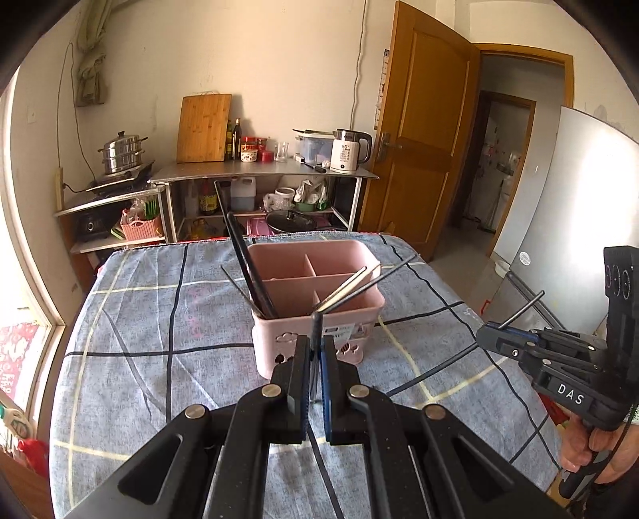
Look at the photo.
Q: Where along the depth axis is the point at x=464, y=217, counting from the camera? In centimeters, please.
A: 296.0 centimeters
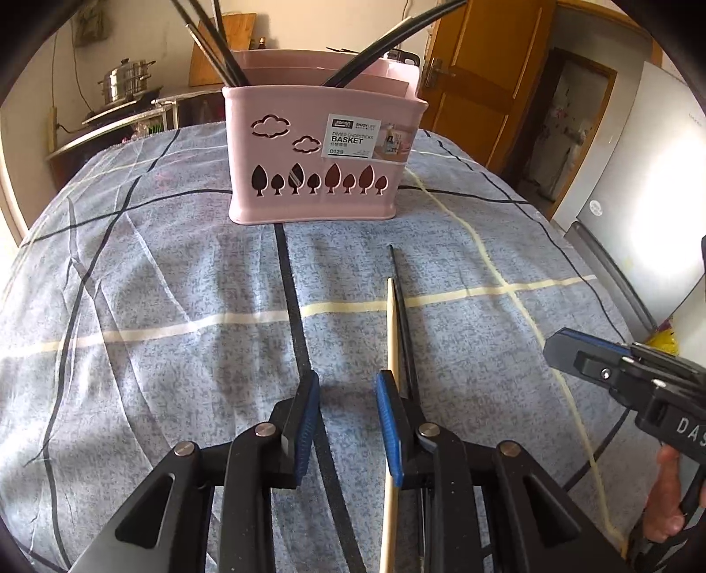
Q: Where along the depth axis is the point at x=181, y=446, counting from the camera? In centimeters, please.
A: 6.4 centimeters
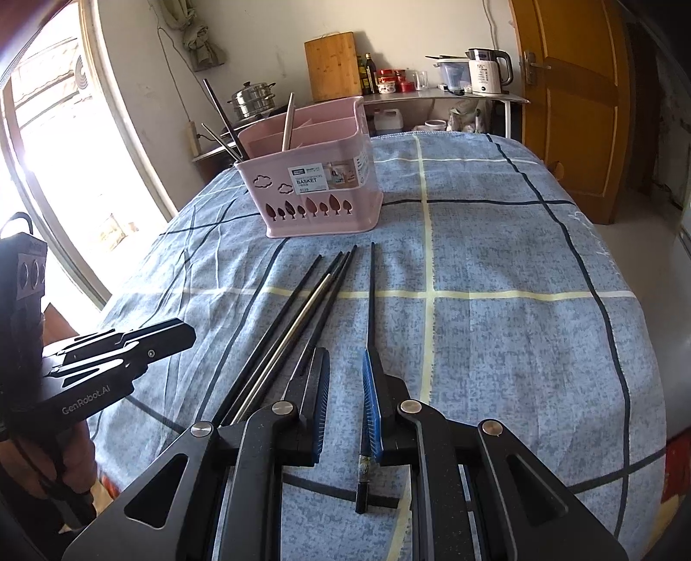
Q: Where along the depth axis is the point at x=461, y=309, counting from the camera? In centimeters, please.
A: 19.3 centimeters
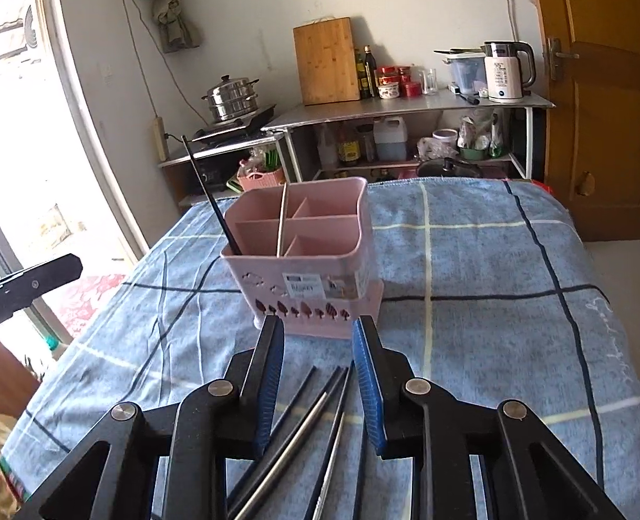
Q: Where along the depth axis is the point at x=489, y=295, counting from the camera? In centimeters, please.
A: 33.2 centimeters
